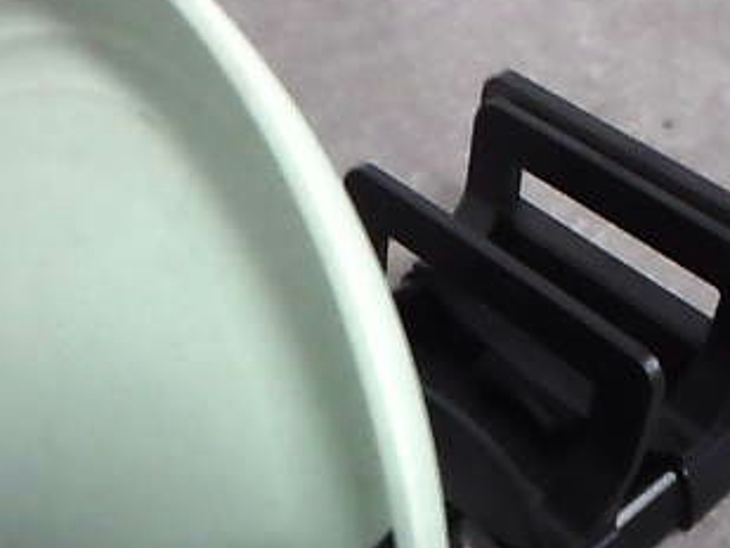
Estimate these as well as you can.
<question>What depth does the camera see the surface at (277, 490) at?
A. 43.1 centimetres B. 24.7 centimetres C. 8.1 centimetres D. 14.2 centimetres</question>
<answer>D. 14.2 centimetres</answer>
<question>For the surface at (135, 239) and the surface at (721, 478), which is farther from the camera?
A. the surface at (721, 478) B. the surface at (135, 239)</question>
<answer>A. the surface at (721, 478)</answer>
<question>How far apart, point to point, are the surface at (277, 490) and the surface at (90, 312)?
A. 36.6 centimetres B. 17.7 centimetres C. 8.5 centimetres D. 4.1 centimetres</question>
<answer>D. 4.1 centimetres</answer>
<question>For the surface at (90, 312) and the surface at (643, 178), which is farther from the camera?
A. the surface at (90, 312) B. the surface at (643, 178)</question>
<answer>B. the surface at (643, 178)</answer>
